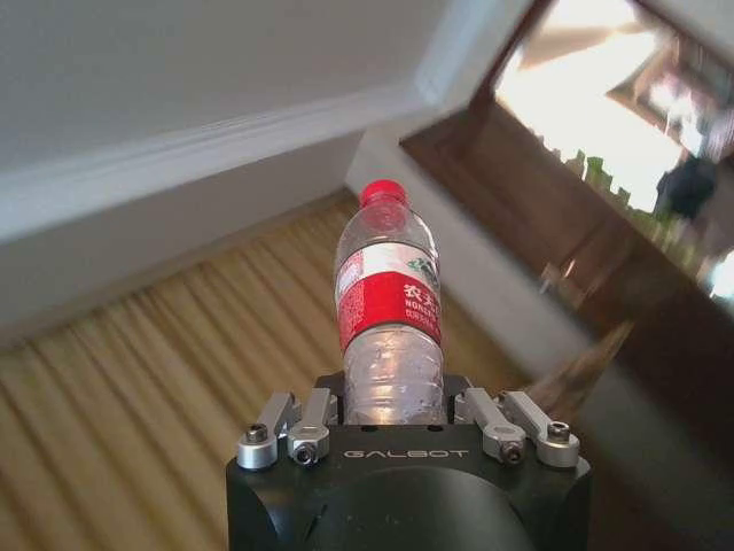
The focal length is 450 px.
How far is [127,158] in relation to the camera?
6.149ft

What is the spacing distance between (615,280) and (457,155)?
1060 millimetres

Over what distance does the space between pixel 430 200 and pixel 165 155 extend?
1363mm

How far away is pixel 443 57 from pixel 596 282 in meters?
1.724

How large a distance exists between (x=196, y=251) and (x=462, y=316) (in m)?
1.779

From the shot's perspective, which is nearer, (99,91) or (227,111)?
(99,91)

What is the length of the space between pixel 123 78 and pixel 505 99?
2204 mm

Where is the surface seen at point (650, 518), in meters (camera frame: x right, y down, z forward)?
(1.494, 1.261, 2.368)

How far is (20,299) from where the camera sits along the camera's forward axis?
1818mm

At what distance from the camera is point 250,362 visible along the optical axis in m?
2.468

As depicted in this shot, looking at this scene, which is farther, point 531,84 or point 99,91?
point 531,84

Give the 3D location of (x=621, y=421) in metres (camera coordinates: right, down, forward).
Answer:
(1.275, 0.715, 2.264)

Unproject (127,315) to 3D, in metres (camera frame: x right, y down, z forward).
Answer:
(-1.253, 0.180, 2.330)

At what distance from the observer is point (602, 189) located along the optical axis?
8.781 feet

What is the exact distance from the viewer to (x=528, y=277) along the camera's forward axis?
7.508 feet

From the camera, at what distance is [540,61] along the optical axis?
8.683ft

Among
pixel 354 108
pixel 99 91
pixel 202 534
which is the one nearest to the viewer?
pixel 99 91

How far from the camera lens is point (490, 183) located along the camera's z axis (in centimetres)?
245.3

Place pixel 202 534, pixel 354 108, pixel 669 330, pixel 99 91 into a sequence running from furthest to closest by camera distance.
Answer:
1. pixel 354 108
2. pixel 669 330
3. pixel 202 534
4. pixel 99 91

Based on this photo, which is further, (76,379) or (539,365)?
(539,365)

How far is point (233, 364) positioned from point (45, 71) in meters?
1.518

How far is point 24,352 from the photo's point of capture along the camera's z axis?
2.070 metres

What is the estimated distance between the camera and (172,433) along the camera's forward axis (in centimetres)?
207.5
